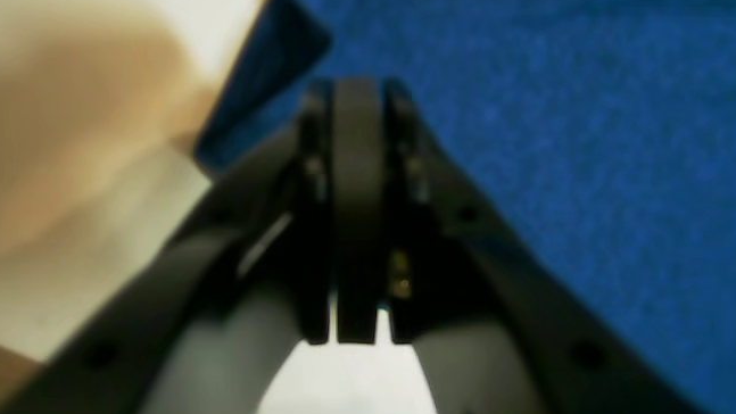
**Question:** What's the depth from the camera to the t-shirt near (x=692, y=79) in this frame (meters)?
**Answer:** 0.186 m.

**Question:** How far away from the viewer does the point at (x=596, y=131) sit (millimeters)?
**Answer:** 185 mm.

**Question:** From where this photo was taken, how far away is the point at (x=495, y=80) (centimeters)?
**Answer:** 17.9 cm.

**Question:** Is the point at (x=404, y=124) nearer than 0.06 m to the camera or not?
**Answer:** No.

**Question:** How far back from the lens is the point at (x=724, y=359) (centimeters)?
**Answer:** 19.5 cm.

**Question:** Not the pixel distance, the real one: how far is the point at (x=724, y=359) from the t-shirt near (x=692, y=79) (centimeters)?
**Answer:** 8.6 cm.

